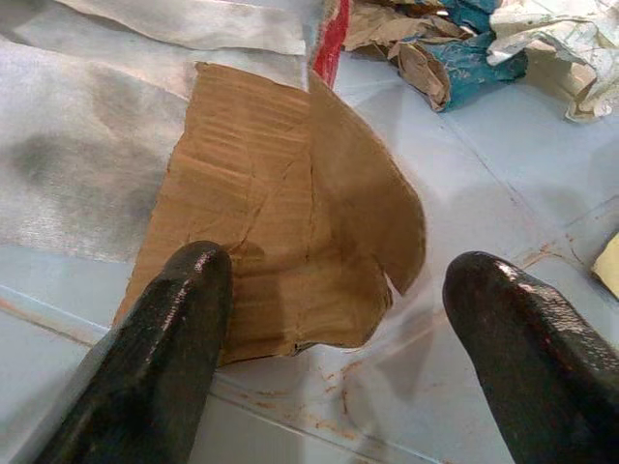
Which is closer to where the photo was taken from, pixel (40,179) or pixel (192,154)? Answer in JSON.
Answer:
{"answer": "pixel (40,179)"}
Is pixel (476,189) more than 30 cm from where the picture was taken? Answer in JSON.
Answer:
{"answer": false}
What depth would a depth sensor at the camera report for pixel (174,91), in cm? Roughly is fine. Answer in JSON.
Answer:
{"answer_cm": 15}
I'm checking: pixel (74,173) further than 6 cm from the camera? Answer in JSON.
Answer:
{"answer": true}
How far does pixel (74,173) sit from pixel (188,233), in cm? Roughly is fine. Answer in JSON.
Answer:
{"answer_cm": 4}
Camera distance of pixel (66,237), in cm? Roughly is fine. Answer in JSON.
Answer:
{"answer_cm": 10}
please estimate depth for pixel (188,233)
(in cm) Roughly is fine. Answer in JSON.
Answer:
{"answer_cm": 11}
